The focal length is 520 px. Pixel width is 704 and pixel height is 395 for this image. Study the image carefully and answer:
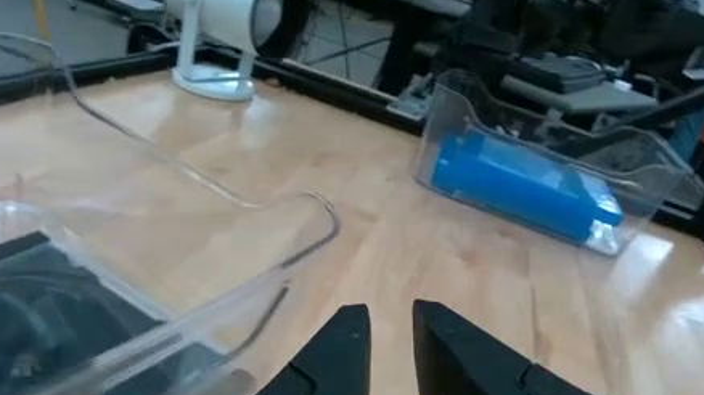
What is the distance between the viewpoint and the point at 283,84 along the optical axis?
31.61 inches

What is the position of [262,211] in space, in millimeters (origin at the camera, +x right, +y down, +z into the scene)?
(-76, 12, 438)

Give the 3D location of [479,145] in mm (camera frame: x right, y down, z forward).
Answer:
(135, -55, 560)

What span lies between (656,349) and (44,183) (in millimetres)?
496

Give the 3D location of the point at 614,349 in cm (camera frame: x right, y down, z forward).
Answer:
(20.3, 11.8, 40.1)

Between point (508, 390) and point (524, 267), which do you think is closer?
point (508, 390)

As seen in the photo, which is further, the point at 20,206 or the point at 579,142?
the point at 579,142

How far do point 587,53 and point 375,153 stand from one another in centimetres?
27.3

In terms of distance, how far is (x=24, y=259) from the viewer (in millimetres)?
300

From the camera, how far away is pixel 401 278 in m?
0.405

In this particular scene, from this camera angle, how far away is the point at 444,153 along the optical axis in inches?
22.69

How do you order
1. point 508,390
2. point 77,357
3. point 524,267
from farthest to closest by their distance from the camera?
point 524,267 > point 77,357 > point 508,390

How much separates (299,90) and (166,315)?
55.1 centimetres

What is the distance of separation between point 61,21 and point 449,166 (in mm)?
3646

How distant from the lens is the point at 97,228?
1.152 ft

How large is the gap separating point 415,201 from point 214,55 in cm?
41.3

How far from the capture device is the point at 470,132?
0.560 metres

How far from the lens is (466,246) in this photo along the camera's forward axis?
48.7 centimetres

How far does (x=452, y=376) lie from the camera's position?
79 millimetres

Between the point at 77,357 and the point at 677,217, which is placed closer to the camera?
the point at 77,357

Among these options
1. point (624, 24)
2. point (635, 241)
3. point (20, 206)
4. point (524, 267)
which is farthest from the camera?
point (635, 241)

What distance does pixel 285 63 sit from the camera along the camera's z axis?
83.8cm

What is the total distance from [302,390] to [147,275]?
0.287 m
